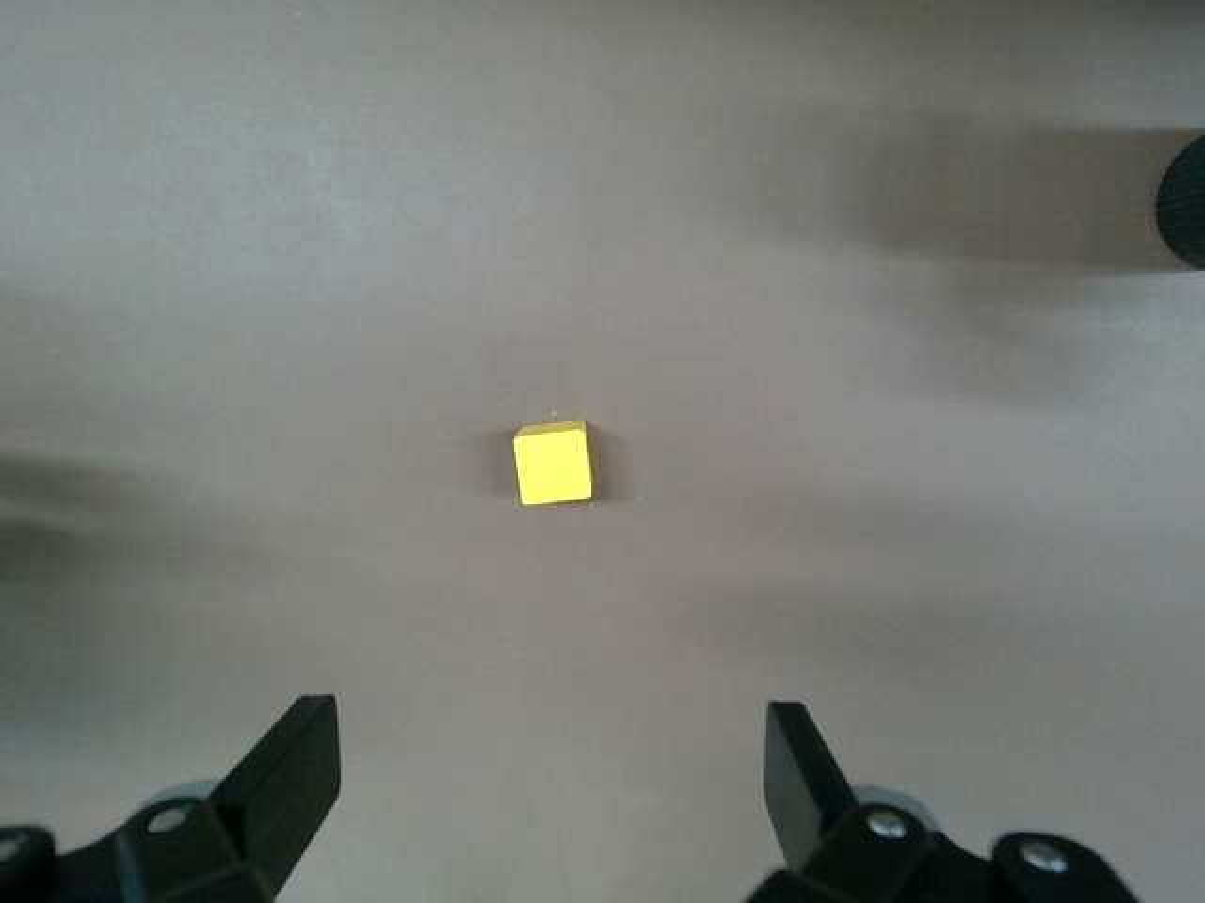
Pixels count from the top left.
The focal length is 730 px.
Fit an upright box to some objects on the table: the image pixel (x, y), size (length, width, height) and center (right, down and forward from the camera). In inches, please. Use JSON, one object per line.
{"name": "yellow cube", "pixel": [552, 459], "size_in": [2.1, 2.0, 2.0], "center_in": [-1.3, 0.2, 20.9]}

